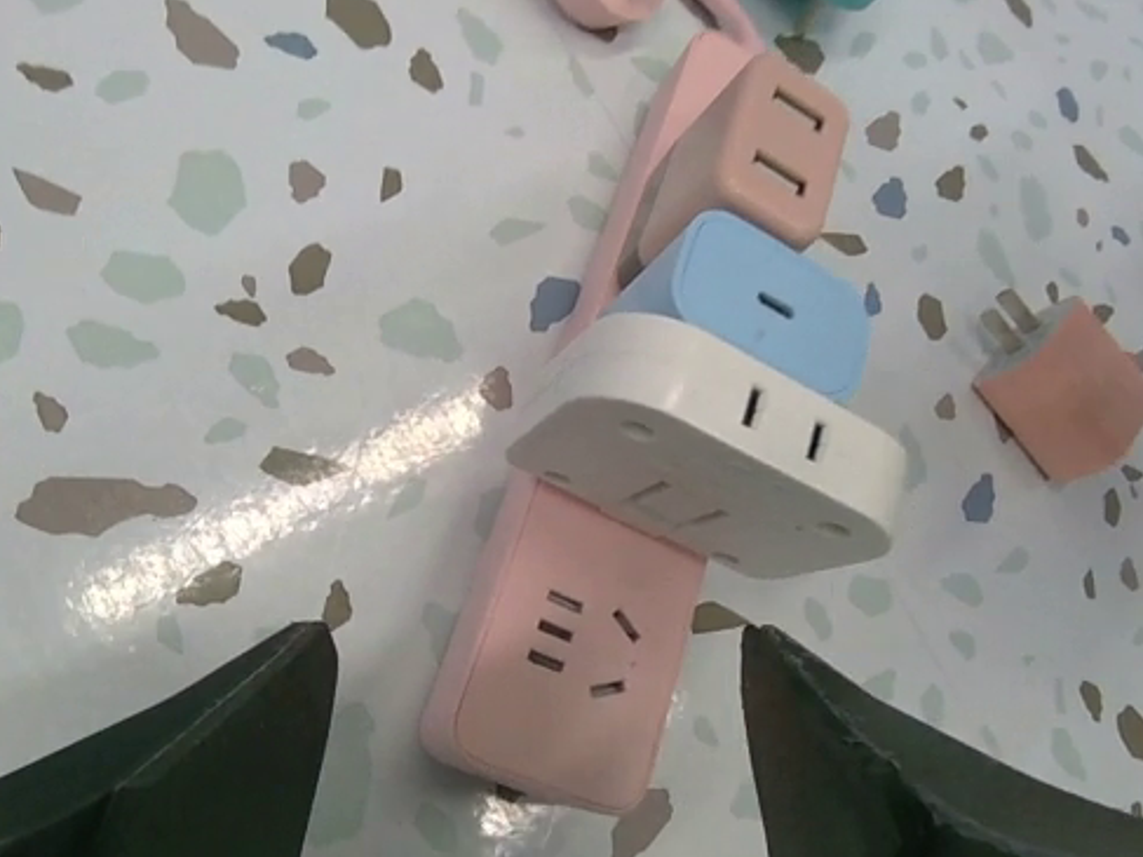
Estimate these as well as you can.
- What width must the gripper clear to close on the plug located at column 1069, row 390?
- About 4.1 centimetres.
- How far is it from the pink power strip located at column 552, row 696 over to the plug located at column 1069, row 390?
- About 19.4 centimetres.
- Hey, which is nearer the camera, the pink power strip or the plug located at column 1069, row 390?
- The pink power strip.
